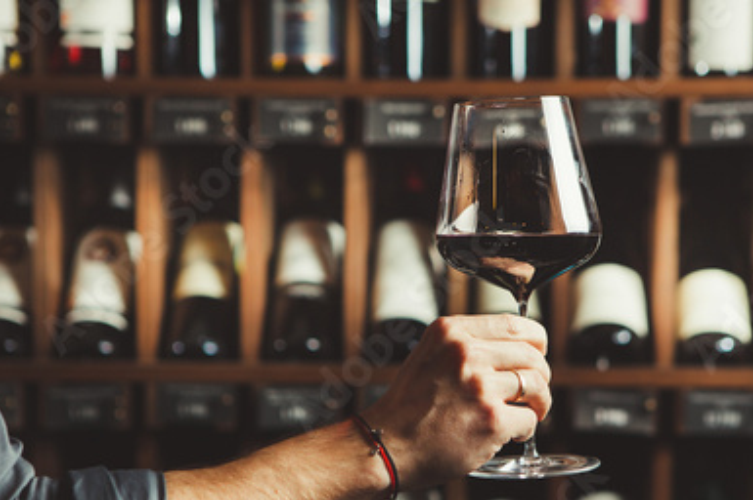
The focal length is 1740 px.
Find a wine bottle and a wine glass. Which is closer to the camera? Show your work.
Wine bottle: pixel (714, 258), depth ≈ 168.7 cm
Wine glass: pixel (519, 217), depth ≈ 104.5 cm
Depths: 104.5 < 168.7
Closer: wine glass
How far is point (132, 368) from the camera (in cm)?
159.2
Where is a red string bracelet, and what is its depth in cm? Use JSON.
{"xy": [382, 454], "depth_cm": 105.9}
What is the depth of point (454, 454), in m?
1.052
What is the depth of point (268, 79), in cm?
158.5
